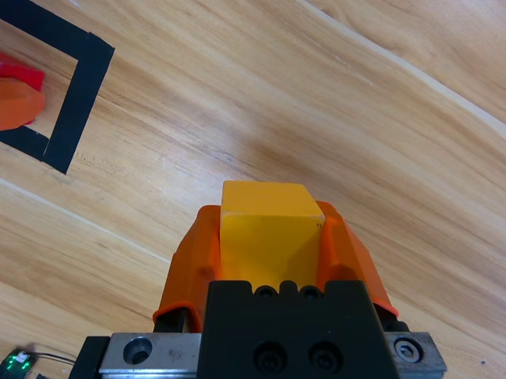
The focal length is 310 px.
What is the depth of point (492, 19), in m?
0.202
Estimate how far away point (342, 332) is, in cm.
6.9
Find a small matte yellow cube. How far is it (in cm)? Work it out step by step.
Location: (271, 223)
Endpoints: (220, 234), (318, 239)
Span in the image = sqrt((318 - 220)^2 + (239 - 234)^2) = 98 px
Real span: about 3.9 cm
Depth = focal length * real span / span in the image = 310 * 3.9 / 98 = 12.3 cm
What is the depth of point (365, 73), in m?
0.213
